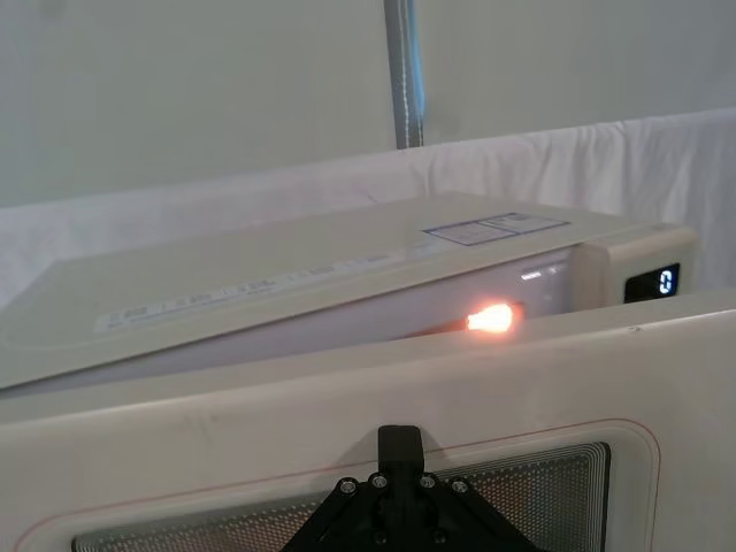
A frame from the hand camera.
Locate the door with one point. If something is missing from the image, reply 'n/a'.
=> (231, 454)
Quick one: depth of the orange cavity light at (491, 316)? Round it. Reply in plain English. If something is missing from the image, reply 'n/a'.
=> The distance from the camera to the orange cavity light at (491, 316) is 10 inches.
